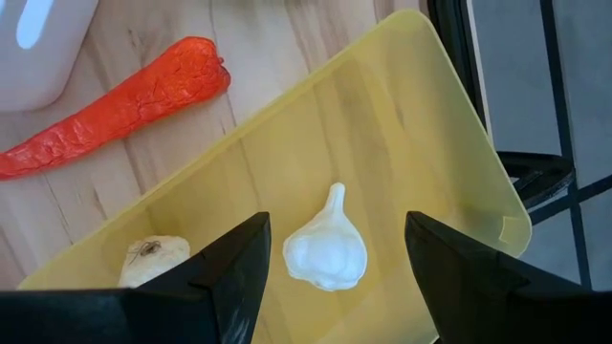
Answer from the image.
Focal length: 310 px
Does the extended centerline of the gripper come within 4.3 centimetres of the white garlic?
No

Along the gripper's forward direction, how far do the fingertips have left to the carrot?
7.6 centimetres

Work out how far left or right the carrot is from the claw.
Left by 11.6 centimetres

From the fingertips, how far forward (along the gripper axis) is the white garlic?
6.6 centimetres

Along the gripper frame's vertical axis, how far is the carrot from where the gripper points?
Up by 3.1 centimetres

